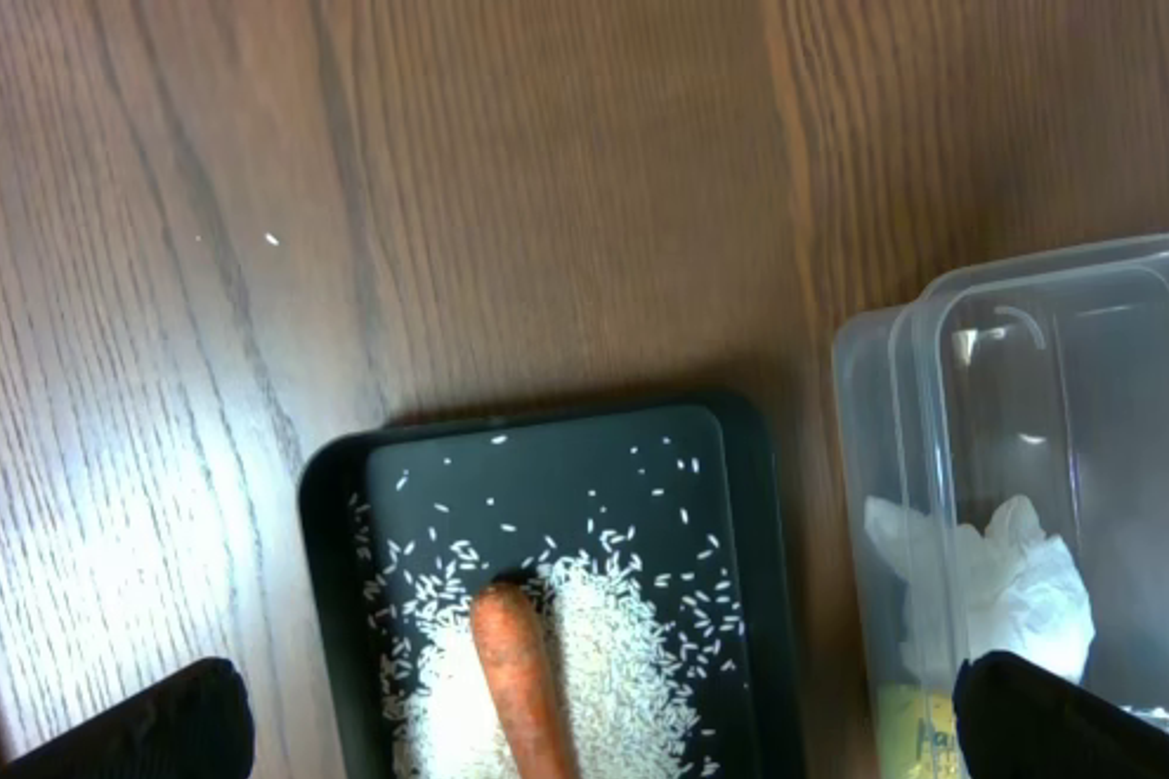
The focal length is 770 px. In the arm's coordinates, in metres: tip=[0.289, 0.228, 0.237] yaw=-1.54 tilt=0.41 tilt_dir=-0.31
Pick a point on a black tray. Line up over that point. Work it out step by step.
Black tray: at (563, 456)
Spot straight below the gripper: (515, 461)
Error right in the picture ≈ 0.020 m
Error up in the picture ≈ 0.001 m
Picture right, in the arm's axes = (cos(yaw), sin(yaw)) = (cos(-1.54), sin(-1.54)) = (0.031, -1.000)
Picture up, in the arm's axes = (-sin(yaw), cos(yaw)) = (1.000, 0.031)
Move = error right × picture right + error up × picture up = 0.020 × (0.031, -1.000) + 0.001 × (1.000, 0.031) = (0.002, -0.020) m
Target = tip + move = (0.289, 0.228) + (0.002, -0.020) = (0.291, 0.208) m
Length of the move = √(0.002² + (-0.020)²) = 0.02010 m
Lined up to begin with (within 0.02 m)? 0.02010 ≥ 0.02, so no
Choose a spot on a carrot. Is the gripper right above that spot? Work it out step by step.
Carrot: at (506, 629)
Spot straight below the gripper: (515, 461)
Error right in the picture ≈ -0.005 m
Error up in the picture ≈ -0.067 m
Picture right, in the arm's axes = (cos(yaw), sin(yaw)) = (cos(-1.54), sin(-1.54)) = (0.031, -1.000)
Picture up, in the arm's axes = (-sin(yaw), cos(yaw)) = (1.000, 0.031)
Move = error right × picture right + error up × picture up = -0.005 × (0.031, -1.000) + (-0.067) × (1.000, 0.031) = (-0.067, 0.003) m
Target = tip + move = (0.289, 0.228) + (-0.067, 0.003) = (0.222, 0.231) m
Length of the move = √((-0.067)² + 0.003²) = 0.067 m
Lined up (within 0.02 m)? 0.067 ≥ 0.02, so no
